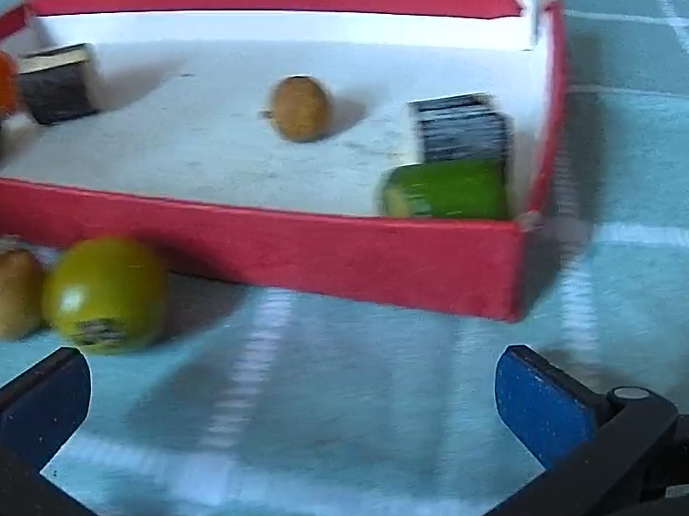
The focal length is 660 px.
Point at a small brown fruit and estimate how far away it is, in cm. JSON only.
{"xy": [302, 111], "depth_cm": 25.1}
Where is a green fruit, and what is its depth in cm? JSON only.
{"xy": [108, 289], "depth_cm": 16.7}
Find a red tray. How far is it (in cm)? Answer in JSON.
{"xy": [166, 170], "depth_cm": 25.7}
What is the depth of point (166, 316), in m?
0.19
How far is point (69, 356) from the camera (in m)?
0.12
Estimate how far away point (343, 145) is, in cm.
25.7
